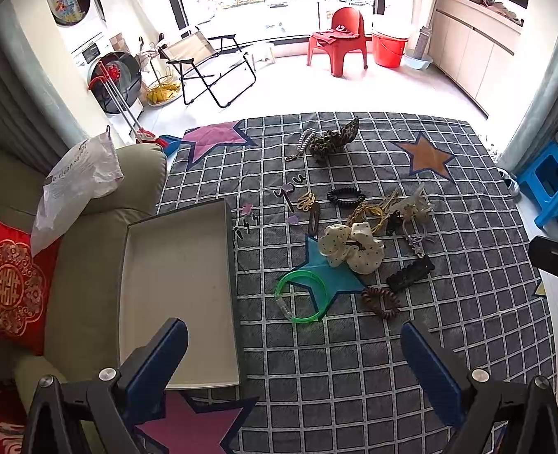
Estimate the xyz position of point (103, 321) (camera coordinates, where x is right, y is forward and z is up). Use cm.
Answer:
(-43.9, 48.7, -22.0)

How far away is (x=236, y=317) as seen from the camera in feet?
1.099

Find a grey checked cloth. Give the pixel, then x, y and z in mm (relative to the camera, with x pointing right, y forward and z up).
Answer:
(331, 377), at (69, 293, -202)

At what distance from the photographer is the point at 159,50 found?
1479 mm

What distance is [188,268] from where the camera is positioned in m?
0.401

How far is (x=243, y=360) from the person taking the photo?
0.312 m

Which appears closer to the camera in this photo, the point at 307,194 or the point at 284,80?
the point at 307,194

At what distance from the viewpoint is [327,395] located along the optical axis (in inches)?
11.06

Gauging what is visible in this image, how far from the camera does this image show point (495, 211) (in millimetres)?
379

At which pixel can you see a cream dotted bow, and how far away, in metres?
[352, 246], 0.364 metres

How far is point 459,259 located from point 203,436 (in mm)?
492

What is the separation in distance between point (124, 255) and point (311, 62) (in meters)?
2.193

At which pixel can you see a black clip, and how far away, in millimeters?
(410, 274), 345 millimeters

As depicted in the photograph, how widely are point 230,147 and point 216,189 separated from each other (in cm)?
12.4

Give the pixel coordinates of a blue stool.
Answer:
(554,182)

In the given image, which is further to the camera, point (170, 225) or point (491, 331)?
point (170, 225)

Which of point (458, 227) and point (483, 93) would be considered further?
point (483, 93)

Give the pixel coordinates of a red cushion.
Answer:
(5,287)

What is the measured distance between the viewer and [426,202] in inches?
15.92

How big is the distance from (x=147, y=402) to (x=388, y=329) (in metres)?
0.329

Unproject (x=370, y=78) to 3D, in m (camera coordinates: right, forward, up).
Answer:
(0.700, 1.689, 1.200)

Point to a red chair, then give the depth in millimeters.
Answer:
[339,44], 1517 millimeters

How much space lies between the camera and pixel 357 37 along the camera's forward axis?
4.987 ft
